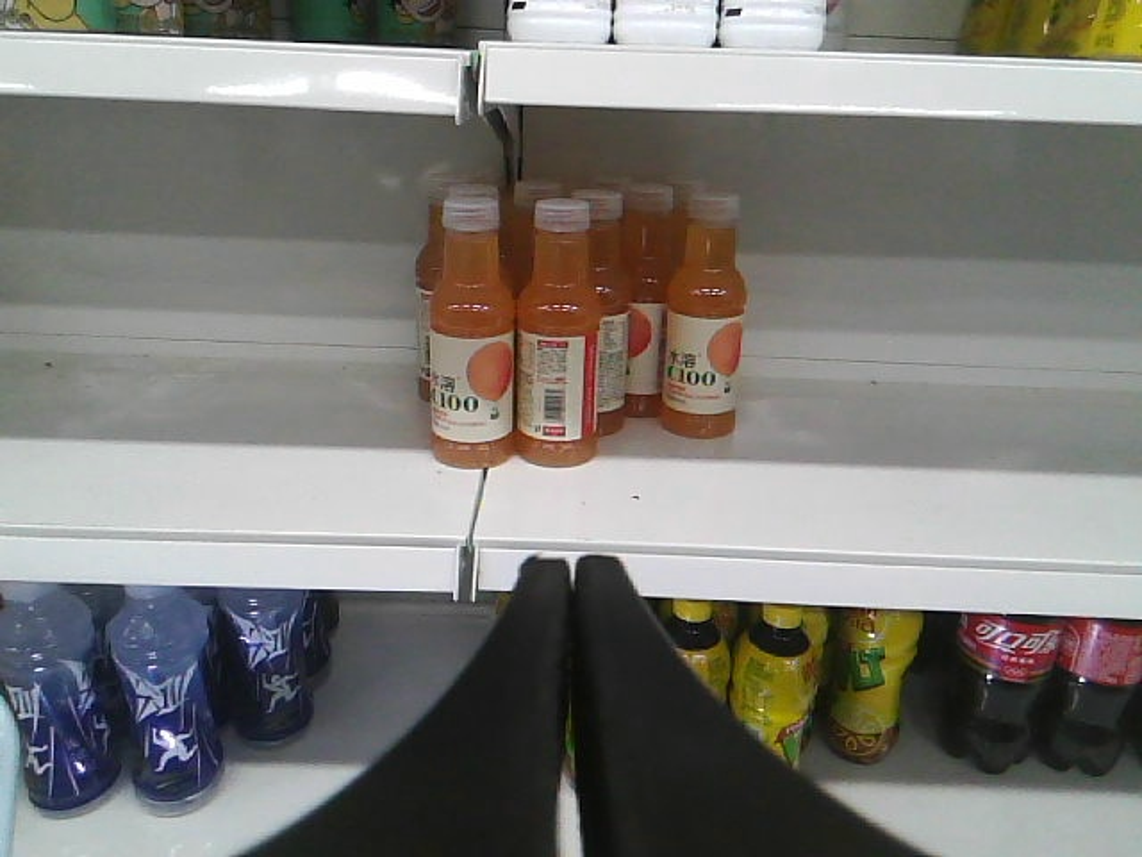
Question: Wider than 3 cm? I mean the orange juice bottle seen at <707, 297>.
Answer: yes

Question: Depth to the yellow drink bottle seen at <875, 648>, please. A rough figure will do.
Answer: 75 cm

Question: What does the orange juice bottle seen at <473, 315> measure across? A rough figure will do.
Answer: 6 cm

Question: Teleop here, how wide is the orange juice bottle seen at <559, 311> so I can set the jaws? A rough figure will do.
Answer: 6 cm

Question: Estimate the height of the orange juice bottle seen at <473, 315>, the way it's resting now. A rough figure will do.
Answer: 19 cm

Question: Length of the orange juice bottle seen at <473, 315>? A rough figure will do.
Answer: 20 cm

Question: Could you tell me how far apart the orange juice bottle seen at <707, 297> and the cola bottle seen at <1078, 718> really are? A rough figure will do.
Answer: 49 cm

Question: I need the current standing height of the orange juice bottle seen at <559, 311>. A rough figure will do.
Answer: 19 cm

